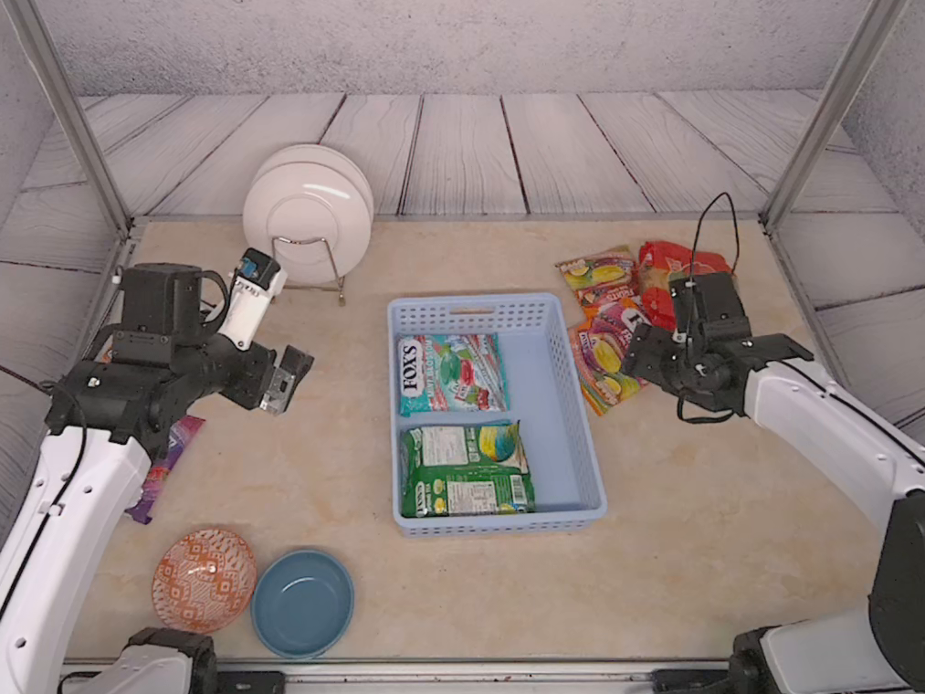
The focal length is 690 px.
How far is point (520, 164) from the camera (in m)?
1.177
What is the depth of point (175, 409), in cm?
54.2
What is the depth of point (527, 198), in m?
1.243
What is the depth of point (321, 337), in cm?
107.7
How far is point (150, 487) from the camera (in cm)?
89.5
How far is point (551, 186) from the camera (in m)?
1.222
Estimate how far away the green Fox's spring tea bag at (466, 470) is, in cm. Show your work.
Real size ≈ 11.7 cm
Opposite edges: (464, 424), (468, 516)
Size in the image = √((468 - 464)² + (516 - 424)²) = 92 px
Distance = focal length · real size / size in the image = 690 · 11.7 / 92 = 87.7 cm
